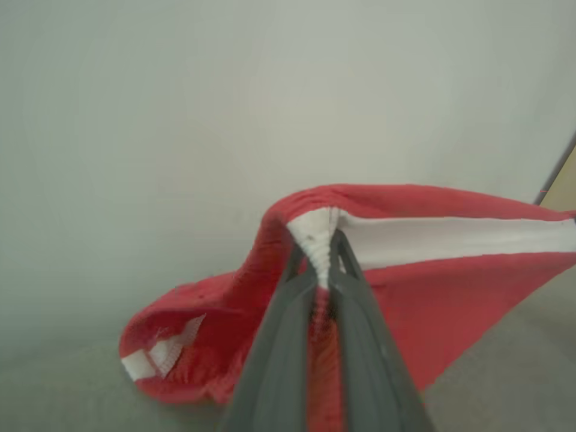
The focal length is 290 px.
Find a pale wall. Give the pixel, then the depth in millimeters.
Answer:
(226, 90), 310 millimeters

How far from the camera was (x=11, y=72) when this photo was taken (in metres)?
0.222

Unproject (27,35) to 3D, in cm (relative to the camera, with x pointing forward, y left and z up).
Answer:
(21.9, 19.1, 13.2)

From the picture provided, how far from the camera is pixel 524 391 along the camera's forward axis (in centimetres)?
21.5

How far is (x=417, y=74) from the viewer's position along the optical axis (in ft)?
1.448

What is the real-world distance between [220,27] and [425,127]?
0.381 meters

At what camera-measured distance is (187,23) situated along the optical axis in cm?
26.7

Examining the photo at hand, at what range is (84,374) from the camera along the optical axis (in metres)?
0.179

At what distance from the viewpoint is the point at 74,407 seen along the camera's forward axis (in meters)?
0.157

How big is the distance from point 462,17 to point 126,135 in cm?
50.7

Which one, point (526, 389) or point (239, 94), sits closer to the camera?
point (526, 389)

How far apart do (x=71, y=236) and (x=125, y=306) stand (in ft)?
0.362

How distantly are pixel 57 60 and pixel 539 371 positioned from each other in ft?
1.621

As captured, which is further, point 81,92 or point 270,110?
point 270,110

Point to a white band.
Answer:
(453,240)

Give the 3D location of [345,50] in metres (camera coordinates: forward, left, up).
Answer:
(0.361, -0.072, 0.205)

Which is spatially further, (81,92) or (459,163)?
(459,163)

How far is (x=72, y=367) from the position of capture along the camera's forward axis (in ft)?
0.599

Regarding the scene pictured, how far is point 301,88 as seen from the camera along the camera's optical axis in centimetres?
35.2

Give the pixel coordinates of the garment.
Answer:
[436, 288]
